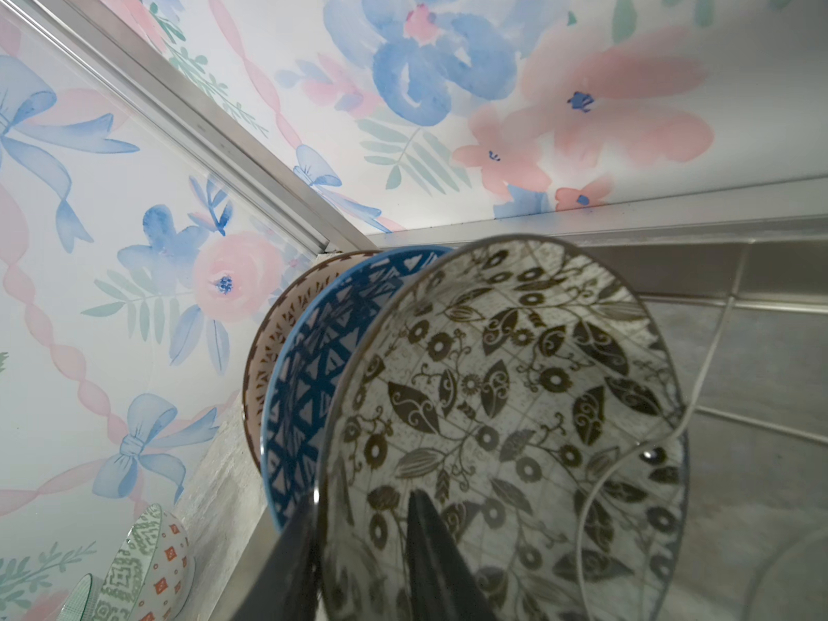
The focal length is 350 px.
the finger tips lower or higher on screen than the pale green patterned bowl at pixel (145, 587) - higher
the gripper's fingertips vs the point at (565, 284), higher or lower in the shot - lower
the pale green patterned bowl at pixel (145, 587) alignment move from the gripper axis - 7 in left, then 9 in down
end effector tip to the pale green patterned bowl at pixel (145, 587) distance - 13 in
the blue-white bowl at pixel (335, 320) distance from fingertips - 2 in
